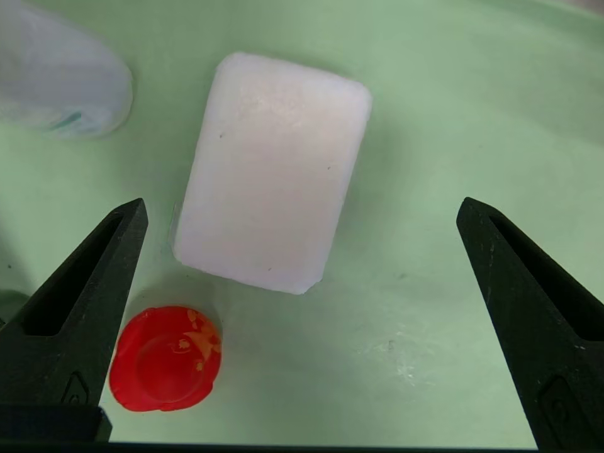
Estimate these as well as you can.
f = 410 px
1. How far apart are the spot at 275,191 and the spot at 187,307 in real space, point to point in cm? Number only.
7.1
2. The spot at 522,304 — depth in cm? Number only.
9.8
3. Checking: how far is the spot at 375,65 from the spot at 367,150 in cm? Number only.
3.5
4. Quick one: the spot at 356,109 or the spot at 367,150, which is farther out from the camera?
spot at 367,150
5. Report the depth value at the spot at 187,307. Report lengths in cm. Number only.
18.1
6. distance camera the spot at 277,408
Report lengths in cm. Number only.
18.7
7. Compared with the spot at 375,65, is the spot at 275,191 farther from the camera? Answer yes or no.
no
